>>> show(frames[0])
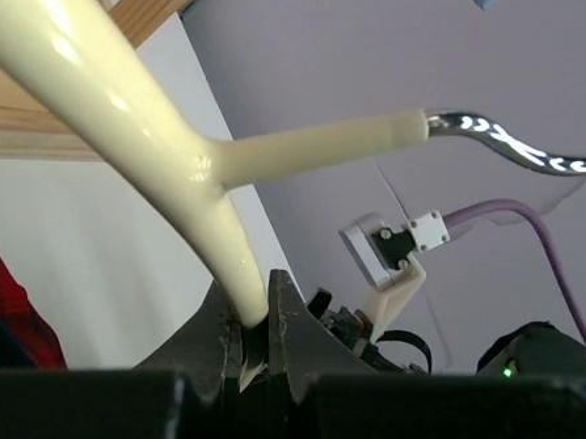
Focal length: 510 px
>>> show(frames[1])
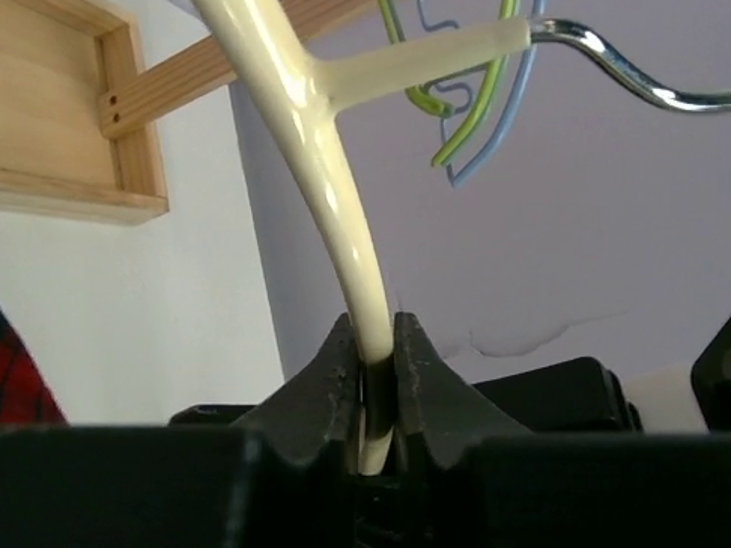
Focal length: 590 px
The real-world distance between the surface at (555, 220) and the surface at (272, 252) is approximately 41 centimeters.
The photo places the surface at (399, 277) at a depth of 82 centimeters.
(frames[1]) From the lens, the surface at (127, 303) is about 62 centimeters away.
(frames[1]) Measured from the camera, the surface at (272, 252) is 88 centimeters away.
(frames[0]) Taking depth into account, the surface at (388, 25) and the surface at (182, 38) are 31 centimeters apart.
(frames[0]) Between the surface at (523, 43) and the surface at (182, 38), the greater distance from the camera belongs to the surface at (182, 38).
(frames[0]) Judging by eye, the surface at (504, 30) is 65 centimeters from the camera.
